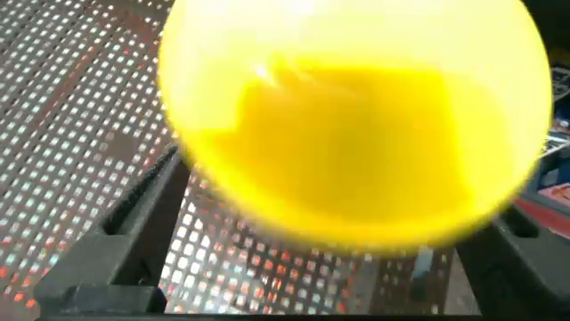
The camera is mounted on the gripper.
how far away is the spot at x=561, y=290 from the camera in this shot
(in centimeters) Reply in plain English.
In camera coordinates, the spot at x=561, y=290 has a depth of 6.7 centimeters.

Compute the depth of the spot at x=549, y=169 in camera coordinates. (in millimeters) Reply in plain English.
The distance from the camera to the spot at x=549, y=169 is 433 millimeters.

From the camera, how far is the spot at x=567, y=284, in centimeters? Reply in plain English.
The z-distance from the camera to the spot at x=567, y=284 is 6.8 centimeters.

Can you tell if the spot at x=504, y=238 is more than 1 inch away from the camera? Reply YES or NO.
YES

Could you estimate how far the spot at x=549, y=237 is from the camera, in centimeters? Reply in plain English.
The camera is separated from the spot at x=549, y=237 by 7.9 centimeters.

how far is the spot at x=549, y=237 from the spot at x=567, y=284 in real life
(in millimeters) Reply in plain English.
The straight-line distance between the spot at x=567, y=284 and the spot at x=549, y=237 is 15 millimeters.

